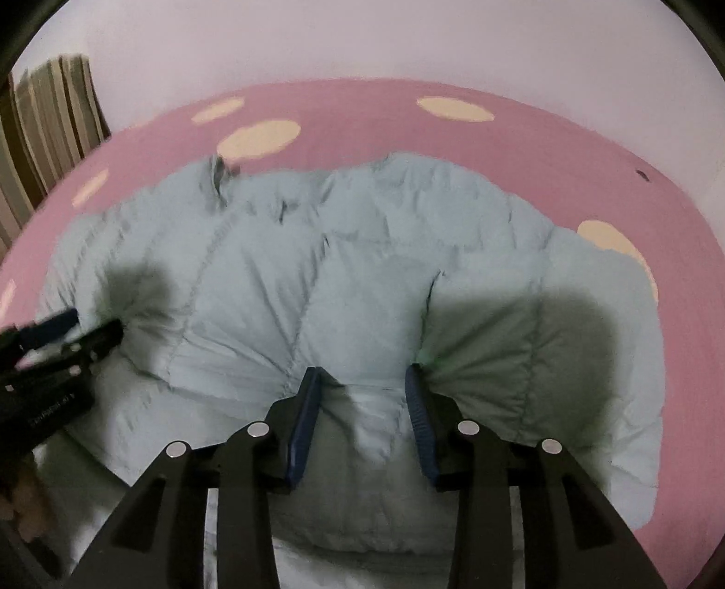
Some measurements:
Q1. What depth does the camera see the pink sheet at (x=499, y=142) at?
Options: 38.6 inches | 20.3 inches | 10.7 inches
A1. 10.7 inches

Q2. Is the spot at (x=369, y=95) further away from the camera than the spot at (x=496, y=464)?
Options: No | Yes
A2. Yes

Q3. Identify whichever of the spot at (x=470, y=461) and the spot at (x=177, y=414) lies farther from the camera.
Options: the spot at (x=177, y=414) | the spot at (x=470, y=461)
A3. the spot at (x=177, y=414)

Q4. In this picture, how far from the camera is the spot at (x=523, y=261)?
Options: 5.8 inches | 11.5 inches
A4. 5.8 inches

